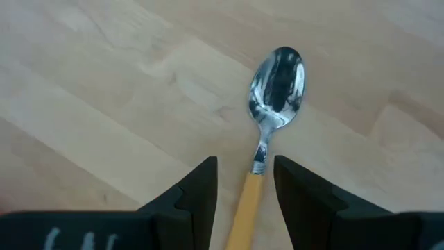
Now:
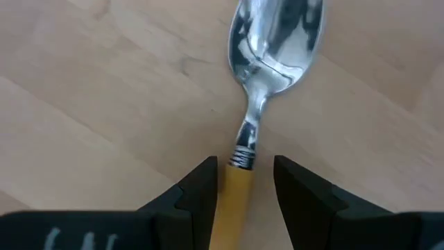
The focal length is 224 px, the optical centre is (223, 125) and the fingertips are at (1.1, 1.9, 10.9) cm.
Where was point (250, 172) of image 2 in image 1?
[263, 176]
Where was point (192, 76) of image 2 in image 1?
[226, 118]
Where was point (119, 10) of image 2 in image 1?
[182, 80]
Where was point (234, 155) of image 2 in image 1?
[252, 167]
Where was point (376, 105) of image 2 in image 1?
[344, 133]
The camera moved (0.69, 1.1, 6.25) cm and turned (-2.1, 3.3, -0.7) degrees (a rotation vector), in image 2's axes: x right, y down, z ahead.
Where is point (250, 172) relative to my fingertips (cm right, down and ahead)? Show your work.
In image 1: (263, 176)
Lens distortion: small
Corrected for the turn = (263, 176) rotated by (2.1, -3.3, 0.7) degrees = (249, 167)
Disparity in y = 167 - 172 = -5 px, too small to triangulate
Depth ≈ 9.5 cm
Right of the camera = (x - centre x) * depth / focal length = (250 - 223) * 9.5 / 224 = 1.1 cm
Down from the camera = (y - centre y) * depth / focal length = (172 - 125) * 9.5 / 224 = 2.0 cm
From the fingertips = (right, down, depth) - fingertips = (1.1, 2.0, 9.5) - (1.1, 1.9, 10.9) = (0.0, 0.1, -1.4) cm
Would closing now pinch that exact spot? yes
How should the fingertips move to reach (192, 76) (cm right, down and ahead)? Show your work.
In image 1: (226, 118)
Lens distortion: small
Corrected for the turn = (226, 118) rotated by (2.1, -3.3, 0.7) degrees = (213, 110)
Disparity in y = 110 - 76 = 34 px
Pixels from centre = 110 - 125 = -15 px
Depth = (focal length * move down - pixels from centre * move ahead) / disparity = (224 * 1.1 - (-15) * 6.25) / 34 = (246.4 - (-93.75)) / 34 = 340.15 / 34 = 10.0 cm
Right of the camera = (x - centre x) * depth / focal length = (192 - 223) * 10.0 / 224 = -1.4 cm
Down from the camera = (y - centre y) * depth / focal length = (76 - 125) * 10.0 / 224 = -2.2 cm
From the fingertips = (right, down, depth) - fingertips = (-1.4, -2.2, 10.0) - (1.1, 1.9, 10.9) = (-2.5, -4.1, -0.9) cm
Would closing now pinch that exact spot? no
